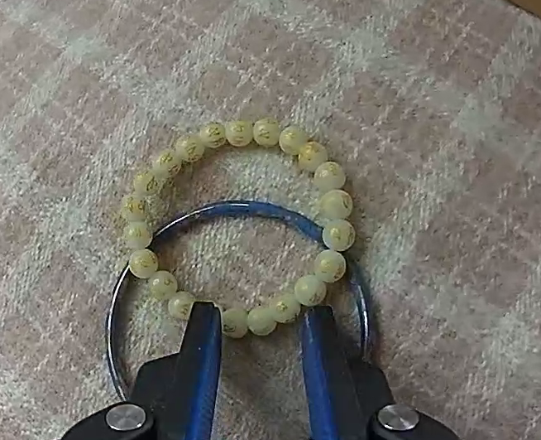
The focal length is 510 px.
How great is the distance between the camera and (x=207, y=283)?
0.131 meters

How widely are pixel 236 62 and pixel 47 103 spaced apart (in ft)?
0.211

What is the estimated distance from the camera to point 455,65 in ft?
0.460

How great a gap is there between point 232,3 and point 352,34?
41mm

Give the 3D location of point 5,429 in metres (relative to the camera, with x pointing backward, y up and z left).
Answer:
(-0.124, -0.061, 0.075)

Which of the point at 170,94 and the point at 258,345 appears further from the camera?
the point at 170,94

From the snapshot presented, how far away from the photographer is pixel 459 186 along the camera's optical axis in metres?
0.129

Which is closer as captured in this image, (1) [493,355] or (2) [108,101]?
(1) [493,355]

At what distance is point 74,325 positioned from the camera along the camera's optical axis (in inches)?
5.17

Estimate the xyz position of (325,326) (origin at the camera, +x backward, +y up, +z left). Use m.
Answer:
(-0.111, -0.023, -0.012)

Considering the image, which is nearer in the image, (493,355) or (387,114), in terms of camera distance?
(493,355)

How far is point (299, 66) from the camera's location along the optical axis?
146mm

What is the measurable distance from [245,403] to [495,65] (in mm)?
119

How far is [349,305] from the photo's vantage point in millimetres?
124

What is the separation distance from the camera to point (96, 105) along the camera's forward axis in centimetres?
15.1

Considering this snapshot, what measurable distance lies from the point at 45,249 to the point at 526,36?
0.532 ft

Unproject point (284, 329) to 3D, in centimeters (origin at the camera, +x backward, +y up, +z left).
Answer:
(-12.5, -2.7, -0.4)

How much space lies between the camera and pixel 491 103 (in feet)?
0.443

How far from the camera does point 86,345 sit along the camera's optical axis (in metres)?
0.129

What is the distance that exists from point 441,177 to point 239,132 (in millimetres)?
56

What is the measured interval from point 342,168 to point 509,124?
0.051 metres
